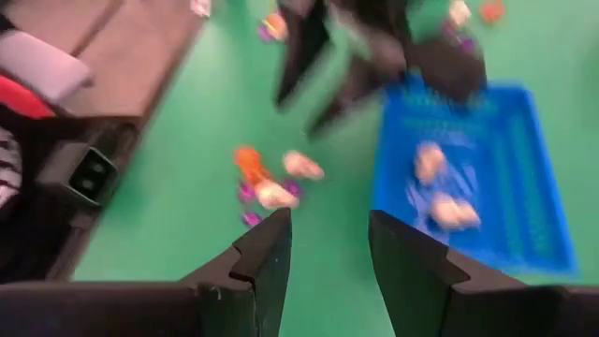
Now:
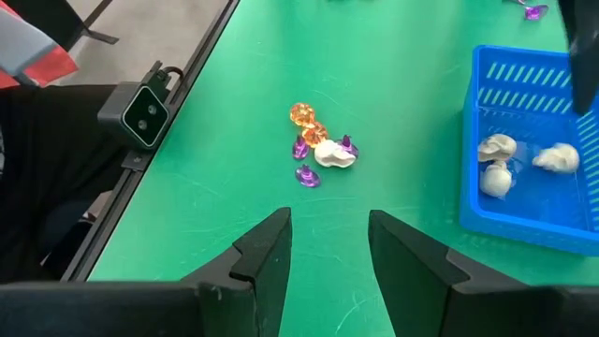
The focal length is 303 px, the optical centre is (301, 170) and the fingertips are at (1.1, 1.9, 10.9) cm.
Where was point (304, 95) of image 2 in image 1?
[248, 139]
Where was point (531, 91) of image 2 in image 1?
[445, 110]
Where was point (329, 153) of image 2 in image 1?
[273, 197]
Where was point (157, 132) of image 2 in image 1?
[106, 189]
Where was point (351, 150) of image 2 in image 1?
[294, 192]
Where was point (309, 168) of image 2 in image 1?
[254, 212]
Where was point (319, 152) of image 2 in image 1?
[263, 195]
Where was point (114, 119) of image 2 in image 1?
[57, 181]
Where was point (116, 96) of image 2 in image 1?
[59, 160]
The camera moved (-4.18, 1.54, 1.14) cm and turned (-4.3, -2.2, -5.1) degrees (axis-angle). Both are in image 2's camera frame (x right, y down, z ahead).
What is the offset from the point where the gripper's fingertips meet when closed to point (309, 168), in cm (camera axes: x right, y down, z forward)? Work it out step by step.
Same point in image 1: (254, 212)
Lens distortion: small
With the camera's turn undone = (254, 212) rotated by (4.3, 2.2, 5.1) degrees = (264, 185)
Parallax in x = 264 − 309 = -45 px
Pixels from centre = 264 − 301 = -37 px
Depth = (focal length × move right − pixels from centre × move ahead) / parallax = (303 × (-4.18) − (-37) × 1.14) / (-45) = (-1266.54 − (-42.18)) / (-45) = -1224.36 / (-45) = 27.2 cm
Right of the camera = (x − centre x) × depth / focal length = (309 − 301) × 27.2 / 303 = 0.7 cm
Down from the camera = (y − centre y) × depth / focal length = (168 − 170) × 27.2 / 303 = -0.2 cm
Offset = (right, down, depth) − fingertips = (0.7, -0.2, 27.2) − (1.1, 1.9, 10.9) = (-0.4, -2.1, 16.3) cm
If I closed now, would that point be between the fingertips? no
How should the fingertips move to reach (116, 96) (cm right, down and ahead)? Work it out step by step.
Same point in image 1: (59, 160)
Lens distortion: small
With the camera's turn undone = (59, 160) rotated by (4.3, 2.2, 5.1) degrees = (78, 117)
Parallax in x = 78 − 116 = -38 px
Pixels from centre = 78 − 301 = -223 px
Depth = (focal length × move right − pixels from centre × move ahead) / parallax = (303 × (-4.18) − (-223) × 1.14) / (-38) = (-1266.54 − (-254.22)) / (-38) = -1012.32 / (-38) = 26.6 cm
Right of the camera ≈ -16.5 cm
Down from the camera ≈ -6.6 cm
Offset = (right, down, depth) − fingertips = (-16.5, -6.6, 26.6) − (1.1, 1.9, 10.9) = (-17.6, -8.5, 15.7) cm
If I closed now, would that point be between the fingertips? no
